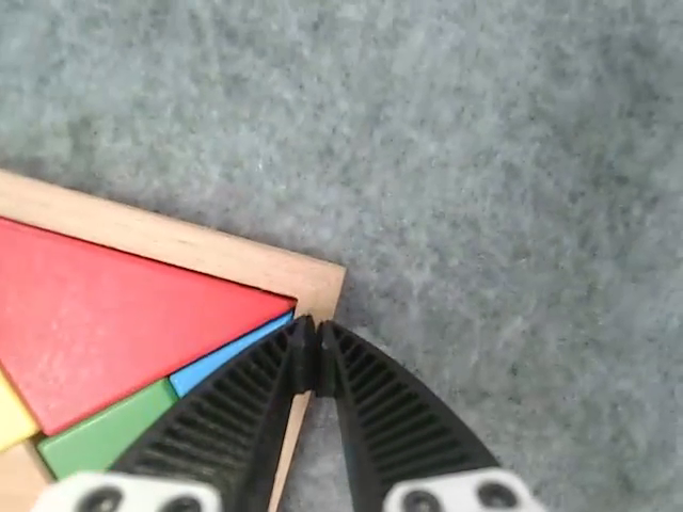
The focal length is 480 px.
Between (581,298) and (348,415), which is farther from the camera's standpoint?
(581,298)

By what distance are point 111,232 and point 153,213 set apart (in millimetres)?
11

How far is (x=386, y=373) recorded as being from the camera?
0.10 metres

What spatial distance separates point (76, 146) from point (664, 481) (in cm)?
19.0

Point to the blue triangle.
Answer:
(229, 352)

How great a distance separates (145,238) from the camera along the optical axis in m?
0.12

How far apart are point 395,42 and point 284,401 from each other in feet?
0.31

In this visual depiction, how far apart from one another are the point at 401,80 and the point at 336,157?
2.6 cm

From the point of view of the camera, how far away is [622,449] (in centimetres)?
14.1

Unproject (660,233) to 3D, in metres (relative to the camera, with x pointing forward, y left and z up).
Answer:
(0.135, -0.090, 0.005)

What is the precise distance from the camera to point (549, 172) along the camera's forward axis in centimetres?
13.2

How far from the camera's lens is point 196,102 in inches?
4.94

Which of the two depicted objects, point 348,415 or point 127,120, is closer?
point 348,415

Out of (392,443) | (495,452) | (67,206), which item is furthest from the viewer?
(495,452)

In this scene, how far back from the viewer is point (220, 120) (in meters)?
0.13

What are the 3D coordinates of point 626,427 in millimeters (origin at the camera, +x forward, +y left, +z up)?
(140, -84, -51)

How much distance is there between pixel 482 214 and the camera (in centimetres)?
13.2

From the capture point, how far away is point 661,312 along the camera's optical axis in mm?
137
